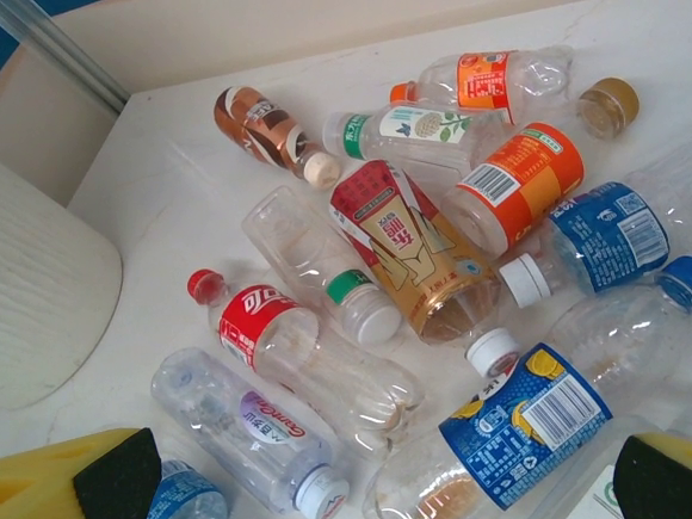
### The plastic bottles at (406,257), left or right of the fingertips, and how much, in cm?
right by 1.4 centimetres

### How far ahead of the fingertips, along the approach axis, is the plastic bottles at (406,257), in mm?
216 millimetres

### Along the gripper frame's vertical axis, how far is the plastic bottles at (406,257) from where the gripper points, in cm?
down by 5.0 centimetres

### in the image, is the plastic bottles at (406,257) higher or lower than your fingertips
higher

